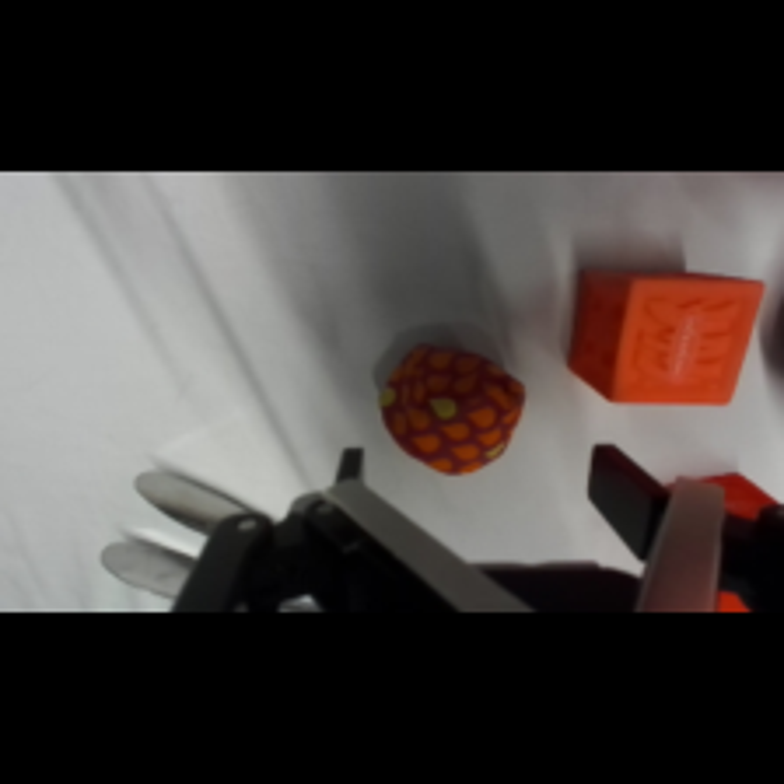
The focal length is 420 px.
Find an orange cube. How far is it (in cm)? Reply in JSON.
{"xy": [663, 337], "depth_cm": 18.7}
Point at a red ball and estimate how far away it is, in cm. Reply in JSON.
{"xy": [456, 407], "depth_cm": 20.0}
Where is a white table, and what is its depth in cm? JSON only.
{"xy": [229, 299], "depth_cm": 22.7}
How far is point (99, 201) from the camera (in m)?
0.211
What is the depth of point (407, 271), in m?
0.222
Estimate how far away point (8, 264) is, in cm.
22.1
